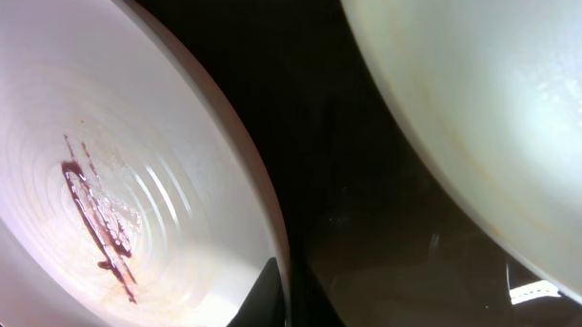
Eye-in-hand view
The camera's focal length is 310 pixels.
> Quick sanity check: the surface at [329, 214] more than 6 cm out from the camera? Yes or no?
yes
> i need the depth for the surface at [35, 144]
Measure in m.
approx. 0.122 m
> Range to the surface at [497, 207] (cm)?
approx. 7.4 cm
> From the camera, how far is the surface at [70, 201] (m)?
approx. 0.129 m
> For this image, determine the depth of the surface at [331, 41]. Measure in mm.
approx. 72 mm
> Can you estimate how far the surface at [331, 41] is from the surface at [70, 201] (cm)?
approx. 12.6 cm
